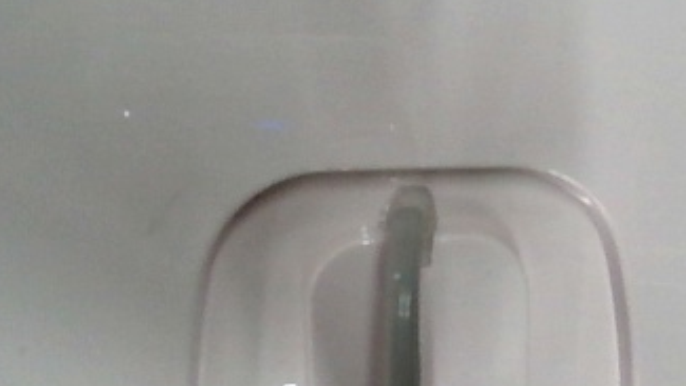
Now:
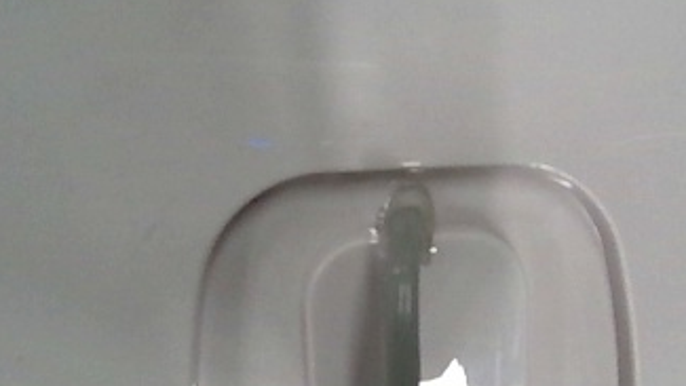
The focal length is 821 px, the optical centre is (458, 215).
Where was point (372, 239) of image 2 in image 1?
moved
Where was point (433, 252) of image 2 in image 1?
moved
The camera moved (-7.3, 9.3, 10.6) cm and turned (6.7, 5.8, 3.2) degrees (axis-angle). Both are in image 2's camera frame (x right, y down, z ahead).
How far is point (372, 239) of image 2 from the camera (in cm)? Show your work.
Same point in image 1: it moved, so can't triangulate
Depth ≈ 17.0 cm
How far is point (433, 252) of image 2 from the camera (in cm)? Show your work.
Same point in image 1: it moved, so can't triangulate
Depth ≈ 17.2 cm
